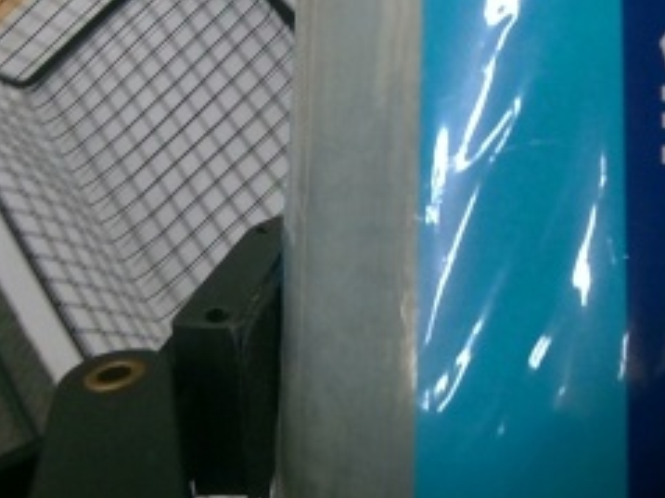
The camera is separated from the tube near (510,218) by 59mm.
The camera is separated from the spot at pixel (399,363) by 62mm.
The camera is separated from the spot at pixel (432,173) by 62mm.
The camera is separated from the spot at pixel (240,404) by 74mm.
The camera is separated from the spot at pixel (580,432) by 56mm.
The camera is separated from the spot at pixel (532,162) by 58mm.
